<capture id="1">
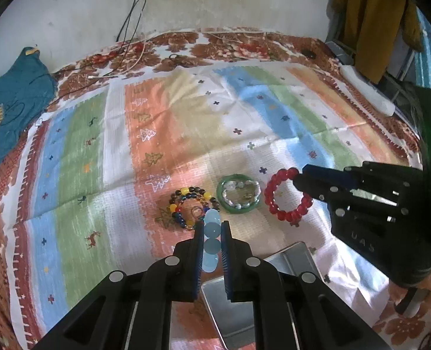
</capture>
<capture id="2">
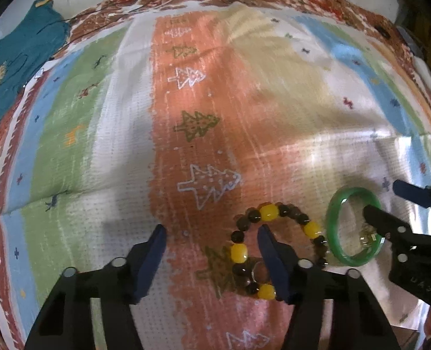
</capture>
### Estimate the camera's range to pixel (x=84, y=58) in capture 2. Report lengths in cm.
23.3

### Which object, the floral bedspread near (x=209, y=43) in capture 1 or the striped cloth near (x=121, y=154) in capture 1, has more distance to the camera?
floral bedspread

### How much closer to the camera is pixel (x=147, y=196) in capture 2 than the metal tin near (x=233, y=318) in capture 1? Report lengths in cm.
7.2

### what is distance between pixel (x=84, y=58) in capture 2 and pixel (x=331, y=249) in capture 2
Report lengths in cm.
48.1

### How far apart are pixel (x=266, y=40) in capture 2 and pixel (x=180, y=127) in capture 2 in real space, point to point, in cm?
20.9

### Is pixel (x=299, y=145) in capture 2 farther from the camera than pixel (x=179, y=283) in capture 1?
Yes.

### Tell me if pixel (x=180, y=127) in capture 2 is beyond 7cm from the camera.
Yes.

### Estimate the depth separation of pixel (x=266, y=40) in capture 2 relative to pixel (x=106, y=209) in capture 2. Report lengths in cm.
9.9

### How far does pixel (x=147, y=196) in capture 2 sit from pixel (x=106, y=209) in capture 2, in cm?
3.8

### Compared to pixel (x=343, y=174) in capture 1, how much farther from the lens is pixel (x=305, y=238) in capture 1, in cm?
12.7

